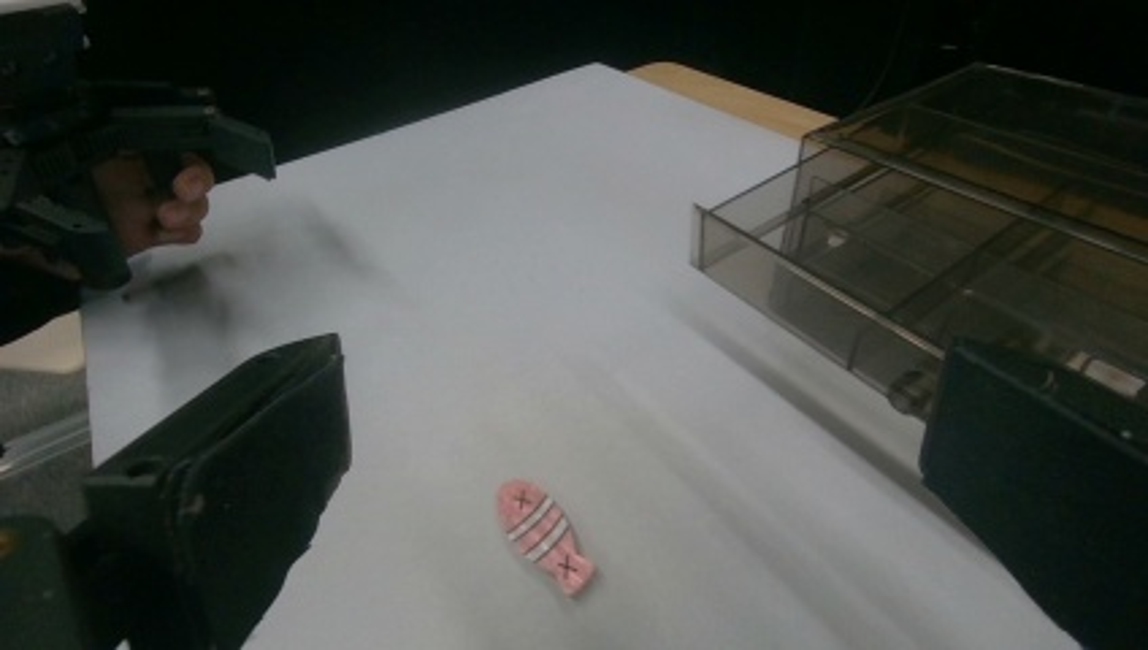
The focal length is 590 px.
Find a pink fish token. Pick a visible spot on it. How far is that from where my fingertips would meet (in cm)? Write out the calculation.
Where the fingertips would meet: at (619, 370), depth ≈ 11.2 cm
Pink fish token: at (540, 534), depth ≈ 23.7 cm
Ahead = object depth - fingertip depth = 23.7 - 11.2 = 12.5 cm
Right of the fingertips ≈ -2.2 cm
Down from the fingertips ≈ 7.6 cm
Distance = √(ahead² + right² + down²) = √(12.5² + (-2.2)² + 7.6²) = 14.8 cm
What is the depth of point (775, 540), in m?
0.228
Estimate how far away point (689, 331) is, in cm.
31.7
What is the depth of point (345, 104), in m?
0.553
